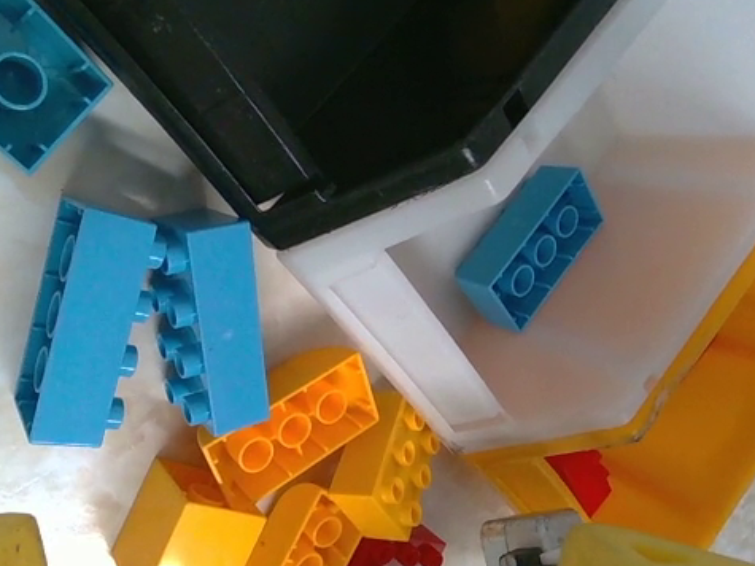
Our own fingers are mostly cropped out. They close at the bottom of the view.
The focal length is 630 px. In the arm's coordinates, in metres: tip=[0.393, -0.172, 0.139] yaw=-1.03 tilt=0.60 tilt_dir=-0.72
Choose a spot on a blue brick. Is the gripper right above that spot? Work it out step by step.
Blue brick: pixel (7, 70)
Where the gripper would land: (116, 367)
Offset right in the picture ≈ -0.017 m
Offset up in the picture ≈ 0.074 m
Picture right, in the arm's axes = (cos(yaw), sin(yaw)) = (cos(-1.03), sin(-1.03)) = (0.515, -0.857)
Picture up, in the arm's axes = (-sin(yaw), cos(yaw)) = (0.857, 0.515)
Move = offset right · picture right + offset up · picture up = -0.017 · (0.515, -0.857) + 0.074 · (0.857, 0.515) = (0.055, 0.053) m
New position = tip + move = (0.393, -0.172) + (0.055, 0.053) = (0.448, -0.119) m
Distance to move = √(0.055² + 0.053²) = 0.076 m
Lined up (within 0.02 m)? 0.076 ≥ 0.02, so no
